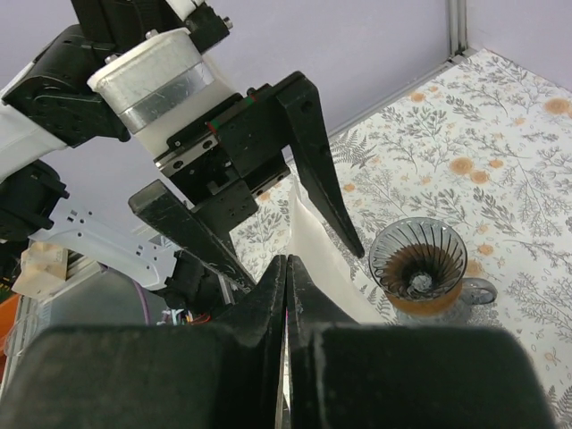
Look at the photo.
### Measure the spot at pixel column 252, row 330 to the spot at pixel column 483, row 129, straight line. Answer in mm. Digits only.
731

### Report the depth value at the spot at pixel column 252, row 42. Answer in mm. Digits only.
687

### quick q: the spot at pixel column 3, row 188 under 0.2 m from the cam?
no

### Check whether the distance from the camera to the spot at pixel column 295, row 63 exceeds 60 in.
no

